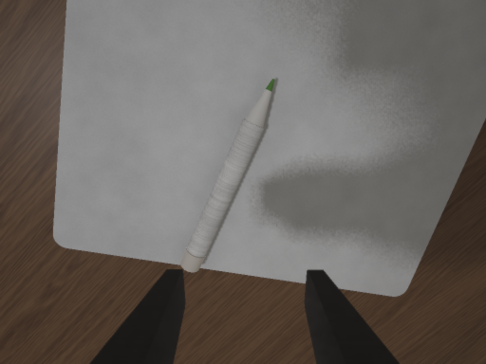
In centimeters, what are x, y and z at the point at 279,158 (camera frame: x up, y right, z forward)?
(1.7, 2.6, 22.2)

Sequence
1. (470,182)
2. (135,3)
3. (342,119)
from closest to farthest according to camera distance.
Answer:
(135,3)
(342,119)
(470,182)

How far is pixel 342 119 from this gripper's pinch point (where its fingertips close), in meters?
0.14

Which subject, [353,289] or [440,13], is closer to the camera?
[440,13]

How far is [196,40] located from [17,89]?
11.5cm

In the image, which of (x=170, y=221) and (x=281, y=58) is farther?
(x=170, y=221)

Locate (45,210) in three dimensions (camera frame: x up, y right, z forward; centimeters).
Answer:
(-2.0, -13.8, 22.0)

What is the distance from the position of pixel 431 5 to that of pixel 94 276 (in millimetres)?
299

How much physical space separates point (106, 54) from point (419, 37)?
199 mm

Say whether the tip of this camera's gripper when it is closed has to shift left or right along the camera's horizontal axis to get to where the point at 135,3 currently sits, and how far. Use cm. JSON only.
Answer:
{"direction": "left", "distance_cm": 6.4}

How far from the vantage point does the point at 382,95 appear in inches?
8.43

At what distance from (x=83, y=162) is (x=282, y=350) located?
8.93 inches

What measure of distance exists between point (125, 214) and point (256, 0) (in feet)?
0.54

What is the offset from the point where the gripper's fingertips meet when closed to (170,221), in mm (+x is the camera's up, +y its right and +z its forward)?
(12, -54, 107)

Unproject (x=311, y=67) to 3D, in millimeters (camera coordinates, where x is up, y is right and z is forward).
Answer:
(74, 44, 204)

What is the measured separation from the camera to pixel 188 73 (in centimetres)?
19.9

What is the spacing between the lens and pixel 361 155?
0.23 m

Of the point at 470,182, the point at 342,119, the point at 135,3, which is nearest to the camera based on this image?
the point at 135,3

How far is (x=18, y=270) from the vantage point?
23.3 centimetres

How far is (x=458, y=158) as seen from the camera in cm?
23.4

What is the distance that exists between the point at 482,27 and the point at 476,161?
0.309 feet

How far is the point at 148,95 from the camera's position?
20.1cm

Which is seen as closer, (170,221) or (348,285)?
(170,221)

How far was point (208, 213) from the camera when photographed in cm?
21.5

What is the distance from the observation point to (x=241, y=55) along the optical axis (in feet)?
0.65

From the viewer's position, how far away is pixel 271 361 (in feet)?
0.93

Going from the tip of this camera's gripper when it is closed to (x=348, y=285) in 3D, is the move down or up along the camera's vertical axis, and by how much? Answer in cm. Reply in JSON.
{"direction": "down", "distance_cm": 4.6}
